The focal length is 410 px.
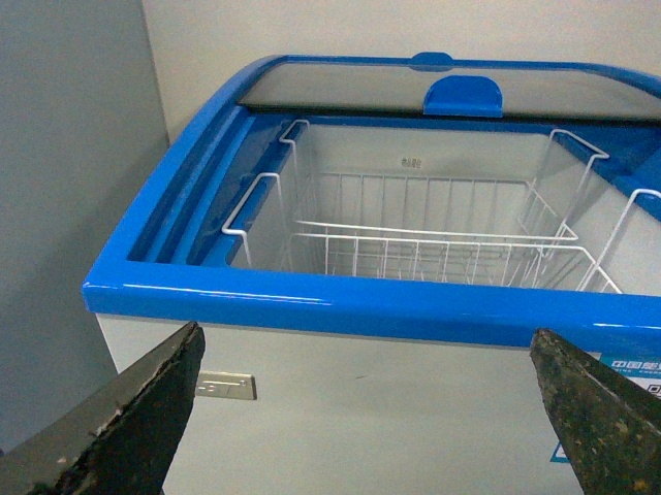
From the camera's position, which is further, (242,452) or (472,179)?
(472,179)

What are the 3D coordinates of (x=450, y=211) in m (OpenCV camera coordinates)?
(0.220, -0.076, 0.754)

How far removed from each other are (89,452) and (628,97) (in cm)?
61.4

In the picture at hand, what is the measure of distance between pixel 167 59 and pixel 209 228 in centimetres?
55.3

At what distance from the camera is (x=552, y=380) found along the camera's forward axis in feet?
0.300

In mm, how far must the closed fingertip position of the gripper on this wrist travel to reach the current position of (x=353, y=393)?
173

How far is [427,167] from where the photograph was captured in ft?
2.340

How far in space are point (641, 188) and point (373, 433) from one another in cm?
39.6

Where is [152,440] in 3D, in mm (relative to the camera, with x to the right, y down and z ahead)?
(-33, 35, 77)

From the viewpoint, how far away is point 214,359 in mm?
259

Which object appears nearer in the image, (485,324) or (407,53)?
(485,324)

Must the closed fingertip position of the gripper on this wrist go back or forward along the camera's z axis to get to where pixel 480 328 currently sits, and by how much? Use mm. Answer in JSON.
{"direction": "forward", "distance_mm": 119}

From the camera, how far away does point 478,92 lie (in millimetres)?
404

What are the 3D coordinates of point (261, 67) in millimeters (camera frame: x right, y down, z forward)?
(-92, -250, 552)

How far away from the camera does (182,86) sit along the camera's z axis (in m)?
0.749

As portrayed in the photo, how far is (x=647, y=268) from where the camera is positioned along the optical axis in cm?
41.7

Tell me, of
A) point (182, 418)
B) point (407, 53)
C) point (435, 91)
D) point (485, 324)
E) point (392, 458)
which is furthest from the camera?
point (407, 53)

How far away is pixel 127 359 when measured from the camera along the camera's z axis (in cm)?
26.9

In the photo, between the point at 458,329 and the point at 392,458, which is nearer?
the point at 458,329

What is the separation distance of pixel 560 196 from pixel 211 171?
0.507 meters

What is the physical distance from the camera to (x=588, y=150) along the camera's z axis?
0.543m

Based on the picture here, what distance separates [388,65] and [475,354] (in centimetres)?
54.2

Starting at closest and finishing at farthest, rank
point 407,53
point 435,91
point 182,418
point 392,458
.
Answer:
point 182,418, point 392,458, point 435,91, point 407,53

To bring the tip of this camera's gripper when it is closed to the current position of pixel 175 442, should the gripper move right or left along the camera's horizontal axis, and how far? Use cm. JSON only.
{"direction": "left", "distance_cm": 4.2}

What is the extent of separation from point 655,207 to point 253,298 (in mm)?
417

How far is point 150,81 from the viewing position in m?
0.724

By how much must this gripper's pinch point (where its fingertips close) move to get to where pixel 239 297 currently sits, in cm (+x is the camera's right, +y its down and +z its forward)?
(-6.0, 0.3, 12.8)
